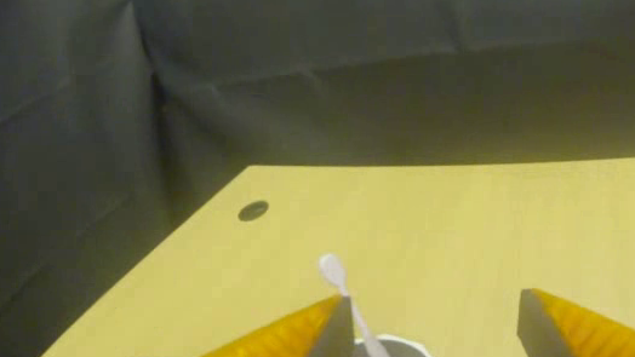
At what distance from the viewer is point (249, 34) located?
711 mm

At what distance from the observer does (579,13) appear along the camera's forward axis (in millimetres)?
344

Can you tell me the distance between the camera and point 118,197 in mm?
929

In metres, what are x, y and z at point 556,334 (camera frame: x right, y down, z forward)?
(0.071, 0.061, 0.099)

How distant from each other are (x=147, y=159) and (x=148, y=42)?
1.125ft

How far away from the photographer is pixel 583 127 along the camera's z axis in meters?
0.430

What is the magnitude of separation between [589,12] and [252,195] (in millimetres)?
614

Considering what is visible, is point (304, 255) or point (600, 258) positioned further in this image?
point (304, 255)

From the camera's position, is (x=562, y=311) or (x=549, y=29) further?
(x=549, y=29)

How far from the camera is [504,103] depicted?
19.25 inches

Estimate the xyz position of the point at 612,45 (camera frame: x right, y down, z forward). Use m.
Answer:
(0.341, -0.176, 0.338)

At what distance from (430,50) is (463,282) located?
0.366 metres

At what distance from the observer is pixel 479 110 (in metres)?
0.524

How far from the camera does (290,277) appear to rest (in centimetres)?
45.3

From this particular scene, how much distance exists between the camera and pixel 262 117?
2.715ft

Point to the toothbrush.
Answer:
(358,324)

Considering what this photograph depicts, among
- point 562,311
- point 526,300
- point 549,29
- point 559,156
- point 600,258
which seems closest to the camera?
point 562,311

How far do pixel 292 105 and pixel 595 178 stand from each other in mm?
557
